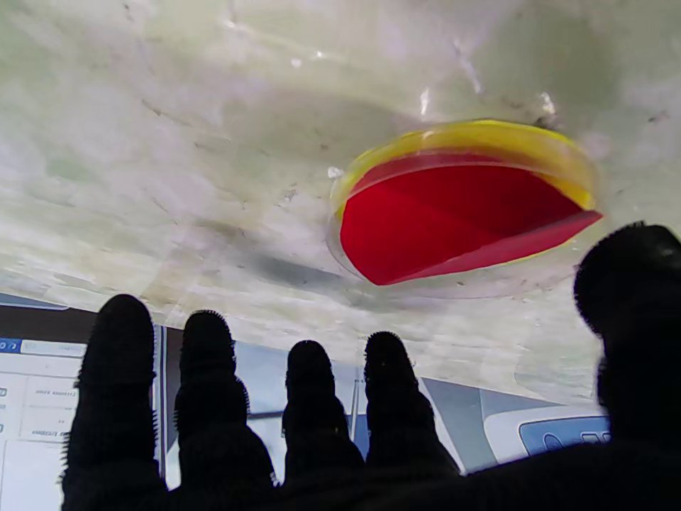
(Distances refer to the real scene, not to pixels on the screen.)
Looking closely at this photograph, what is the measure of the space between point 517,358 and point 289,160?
249 millimetres

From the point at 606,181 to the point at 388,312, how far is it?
0.14m

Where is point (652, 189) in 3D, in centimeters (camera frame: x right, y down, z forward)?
(9.1, -1.9, 11.9)

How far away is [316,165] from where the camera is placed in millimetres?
122

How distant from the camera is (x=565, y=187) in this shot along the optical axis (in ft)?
0.37

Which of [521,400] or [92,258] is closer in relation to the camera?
[92,258]

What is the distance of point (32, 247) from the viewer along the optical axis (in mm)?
204

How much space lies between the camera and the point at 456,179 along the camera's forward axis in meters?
0.11

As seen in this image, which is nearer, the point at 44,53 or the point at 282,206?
the point at 44,53

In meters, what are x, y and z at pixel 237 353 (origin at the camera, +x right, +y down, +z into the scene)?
(-0.108, 0.103, 0.401)

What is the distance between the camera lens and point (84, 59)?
0.306 ft

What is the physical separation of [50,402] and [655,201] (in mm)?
458

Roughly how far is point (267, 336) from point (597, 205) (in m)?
0.26

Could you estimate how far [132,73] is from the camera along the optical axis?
96mm

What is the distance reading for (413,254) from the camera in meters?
0.14

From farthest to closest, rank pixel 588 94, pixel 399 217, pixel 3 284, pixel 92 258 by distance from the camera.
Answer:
pixel 3 284 > pixel 92 258 > pixel 399 217 > pixel 588 94

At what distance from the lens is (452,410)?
17.39 inches
